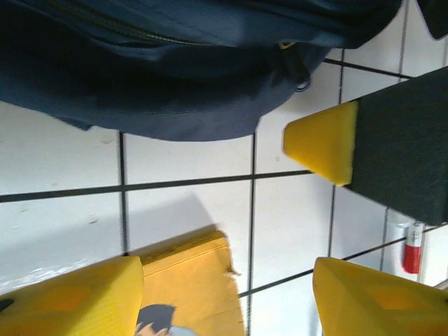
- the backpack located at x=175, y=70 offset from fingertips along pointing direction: 10.4 cm
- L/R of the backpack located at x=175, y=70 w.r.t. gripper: Left
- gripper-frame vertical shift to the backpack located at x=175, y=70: Up 5.2 cm
